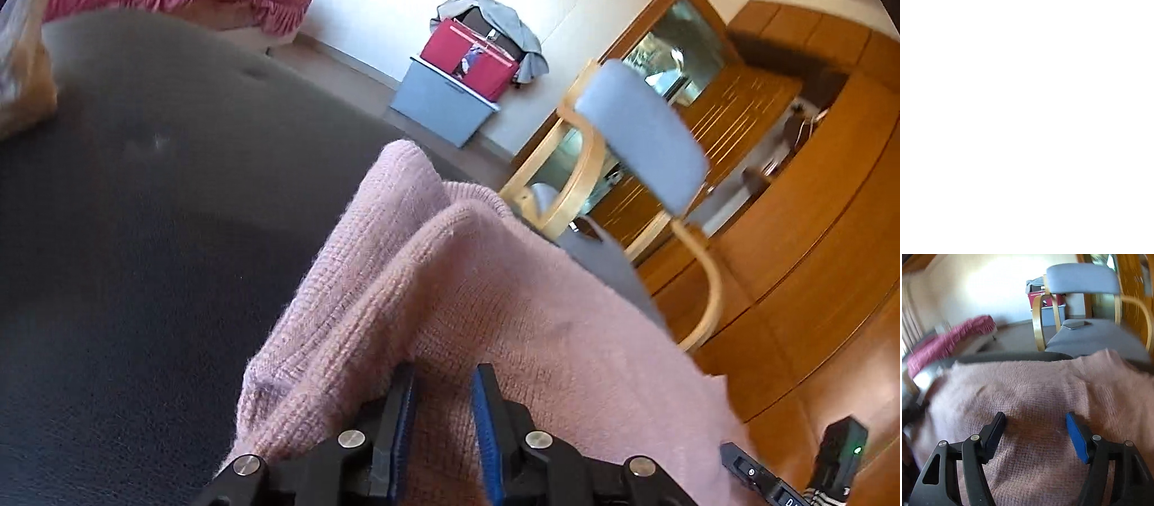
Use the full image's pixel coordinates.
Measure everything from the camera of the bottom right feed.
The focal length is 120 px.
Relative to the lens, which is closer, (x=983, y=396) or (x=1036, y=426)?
(x=1036, y=426)

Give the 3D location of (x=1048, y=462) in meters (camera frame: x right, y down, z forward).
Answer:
(0.016, 0.068, 0.080)

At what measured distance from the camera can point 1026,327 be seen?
6.762 feet

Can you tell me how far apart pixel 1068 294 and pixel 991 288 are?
1546 mm

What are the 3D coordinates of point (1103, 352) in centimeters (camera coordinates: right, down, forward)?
(11.1, -4.1, 14.9)

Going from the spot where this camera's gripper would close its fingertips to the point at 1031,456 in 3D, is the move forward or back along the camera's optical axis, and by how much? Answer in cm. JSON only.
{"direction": "back", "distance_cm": 4.1}

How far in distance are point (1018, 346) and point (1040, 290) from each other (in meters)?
0.945

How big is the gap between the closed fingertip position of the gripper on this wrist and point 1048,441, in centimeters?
3.8

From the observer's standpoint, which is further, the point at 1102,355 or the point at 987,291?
the point at 987,291

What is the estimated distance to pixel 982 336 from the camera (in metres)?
1.623

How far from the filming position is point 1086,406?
0.348 feet

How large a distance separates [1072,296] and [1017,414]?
7.431 ft

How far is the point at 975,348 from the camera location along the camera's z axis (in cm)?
151.7

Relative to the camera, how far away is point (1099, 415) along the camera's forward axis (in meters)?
0.097

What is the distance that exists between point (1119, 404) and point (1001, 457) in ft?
0.424

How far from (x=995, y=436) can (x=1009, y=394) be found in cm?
6.0

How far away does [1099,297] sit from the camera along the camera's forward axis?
6.191 feet

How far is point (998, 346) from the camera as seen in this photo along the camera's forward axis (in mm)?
1763

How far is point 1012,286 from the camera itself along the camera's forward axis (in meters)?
1.784

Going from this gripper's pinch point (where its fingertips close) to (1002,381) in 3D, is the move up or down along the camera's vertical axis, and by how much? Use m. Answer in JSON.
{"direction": "up", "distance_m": 0.038}

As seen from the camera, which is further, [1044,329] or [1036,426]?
[1044,329]

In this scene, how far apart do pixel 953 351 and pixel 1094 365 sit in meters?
1.405

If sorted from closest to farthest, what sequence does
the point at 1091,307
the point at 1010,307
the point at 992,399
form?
the point at 992,399, the point at 1091,307, the point at 1010,307

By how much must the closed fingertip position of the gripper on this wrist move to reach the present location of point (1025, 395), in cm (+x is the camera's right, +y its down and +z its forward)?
(-1.2, -2.4, 0.2)

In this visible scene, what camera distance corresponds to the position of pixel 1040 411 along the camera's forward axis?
4.42 inches

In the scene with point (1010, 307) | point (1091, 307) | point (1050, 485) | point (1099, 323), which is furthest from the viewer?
point (1010, 307)

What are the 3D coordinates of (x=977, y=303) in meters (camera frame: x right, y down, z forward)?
(-1.170, -1.735, 2.161)
